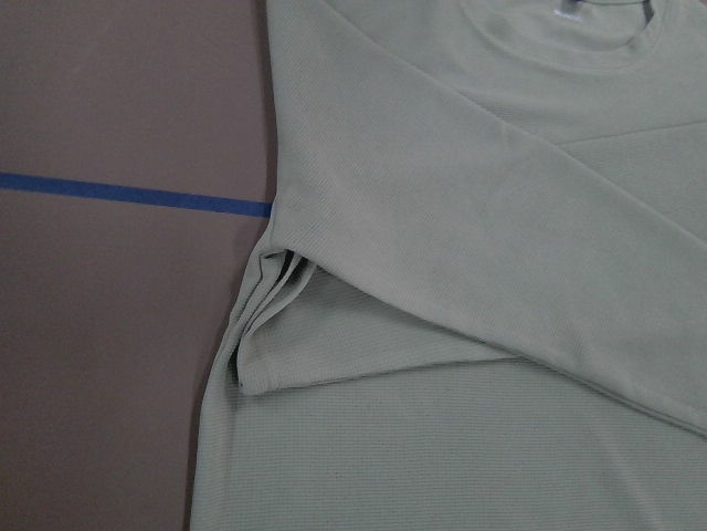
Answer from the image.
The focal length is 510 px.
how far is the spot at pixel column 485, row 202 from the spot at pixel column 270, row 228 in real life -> approximately 15.0 cm
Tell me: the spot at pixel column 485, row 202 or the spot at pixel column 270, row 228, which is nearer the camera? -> the spot at pixel column 270, row 228
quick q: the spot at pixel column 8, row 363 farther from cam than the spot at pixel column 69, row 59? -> no
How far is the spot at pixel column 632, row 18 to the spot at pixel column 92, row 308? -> approximately 47.9 cm
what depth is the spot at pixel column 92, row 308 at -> approximately 28.8 cm
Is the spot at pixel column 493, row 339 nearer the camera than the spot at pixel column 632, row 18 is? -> yes
